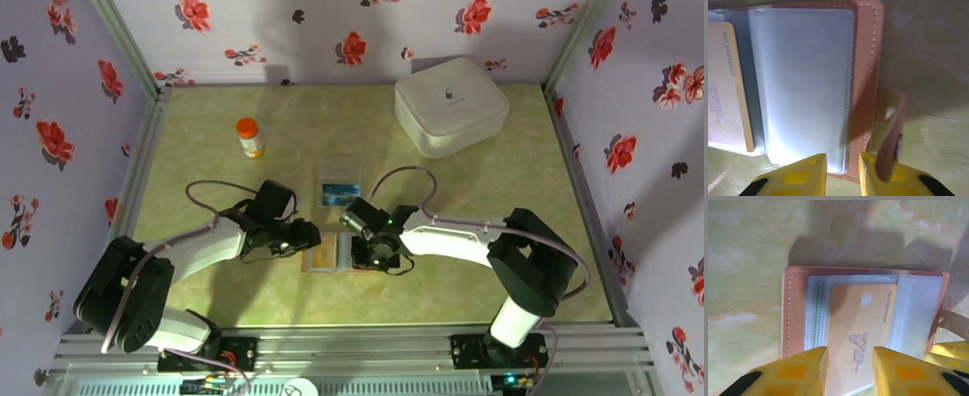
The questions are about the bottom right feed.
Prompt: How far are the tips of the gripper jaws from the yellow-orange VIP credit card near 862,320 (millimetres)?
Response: Around 25 mm to the yellow-orange VIP credit card near 862,320.

